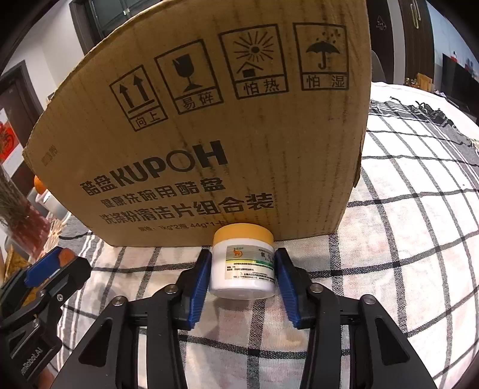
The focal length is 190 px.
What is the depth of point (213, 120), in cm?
6.0
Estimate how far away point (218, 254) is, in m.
0.101
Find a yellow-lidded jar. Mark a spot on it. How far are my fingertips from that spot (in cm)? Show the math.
Where the fingertips would meet: at (243, 256), depth ≈ 12.9 cm
Yellow-lidded jar: at (243, 263), depth ≈ 9.4 cm
Forward = object depth − fingertip depth = 9.4 − 12.9 = -3.5 cm
Right of the fingertips ≈ 0.0 cm
Down from the fingertips ≈ -0.6 cm
Distance = √(forward² + right² + down²) = √((-3.5)² + 0.0² + (-0.6)²) = 3.6 cm
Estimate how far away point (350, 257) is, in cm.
11.4
